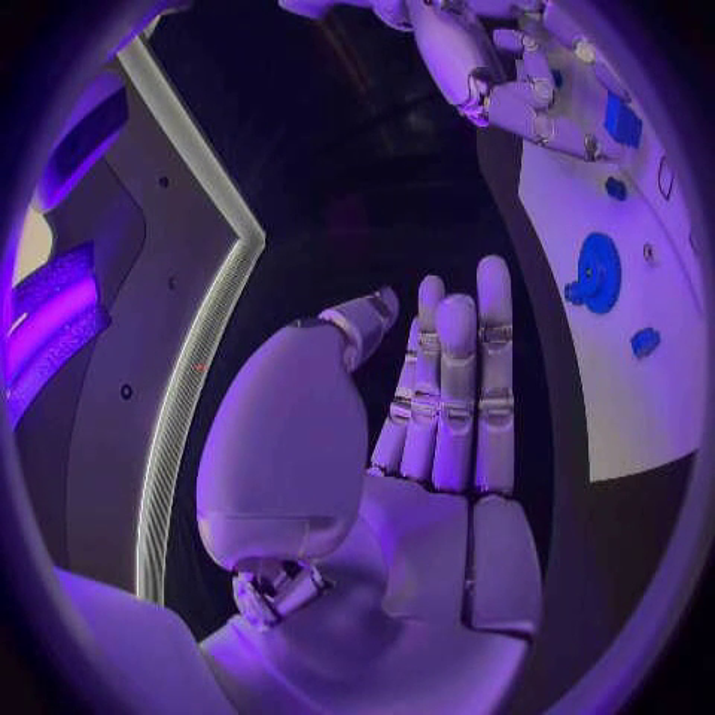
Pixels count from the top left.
Q1. the depth at the surface at (x=231, y=276)? A rough figure will do.
A1. 115 centimeters

Q2. What distance is the surface at (x=188, y=341) from the camera at? A rough figure will do.
A2. 91 centimeters

Q3. quick q: the surface at (x=180, y=349) farther from cam than the surface at (x=227, y=248)? Yes or no?
A3. no

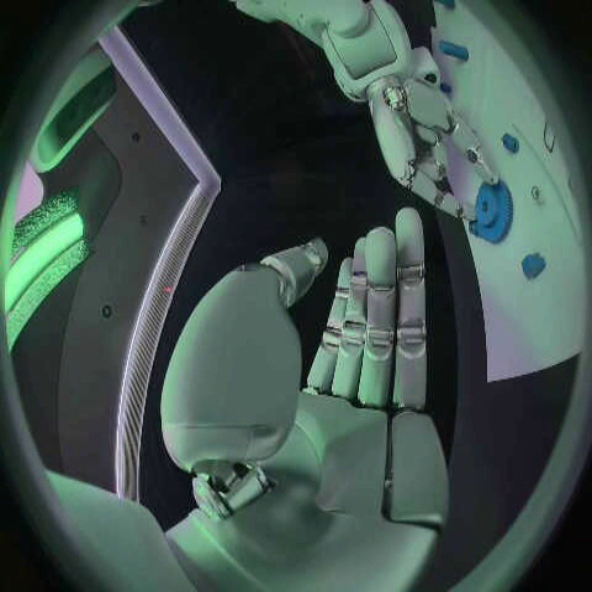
Q4. the depth at the surface at (x=175, y=185)? A rough figure will do.
A4. 101 centimeters

Q5. What distance is the surface at (x=202, y=218) from the camera at? A rough figure will do.
A5. 118 centimeters

Q6. quick q: the surface at (x=191, y=243) farther from cam than the surface at (x=151, y=307)? Yes or no?
A6. yes

